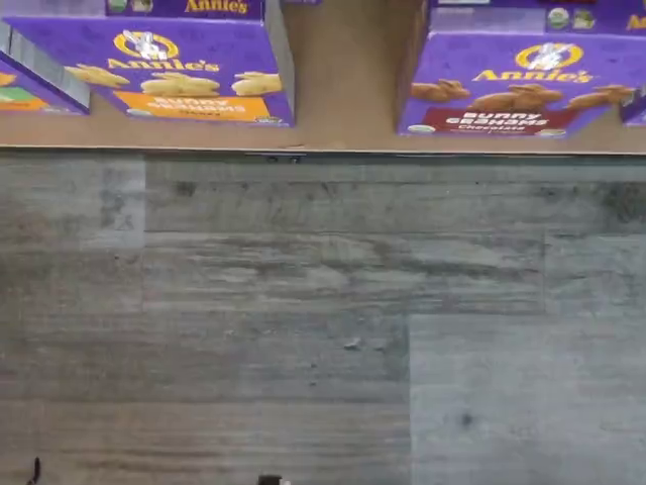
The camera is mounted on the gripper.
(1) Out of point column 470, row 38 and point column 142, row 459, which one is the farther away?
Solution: point column 142, row 459
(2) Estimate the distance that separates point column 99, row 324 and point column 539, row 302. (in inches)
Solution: 16
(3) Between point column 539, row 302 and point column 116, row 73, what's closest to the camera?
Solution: point column 116, row 73
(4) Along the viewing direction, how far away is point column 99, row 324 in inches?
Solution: 22
